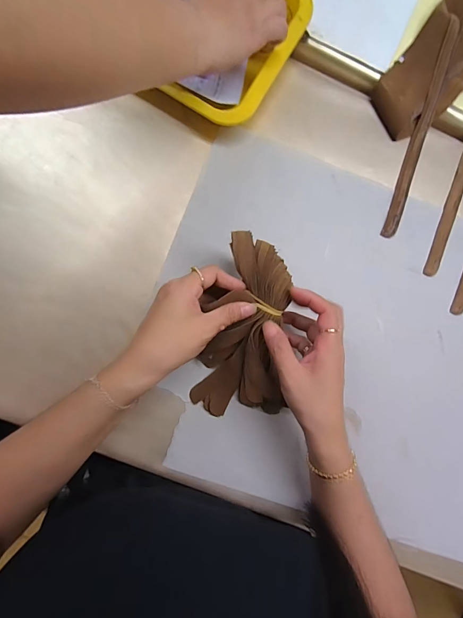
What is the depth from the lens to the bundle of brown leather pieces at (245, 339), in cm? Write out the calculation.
Edge pixels: (233, 231), (224, 414)
Physical size parallel to the image plane ≈ 19.0 cm
Size in pixels = √((233 - 224)² + (414 - 231)²) = 183 px
Focal length ≈ 340 px
Distance = focal length × physical size / size in pixels = 340 × 19.0 / 183 = 35.3 cm
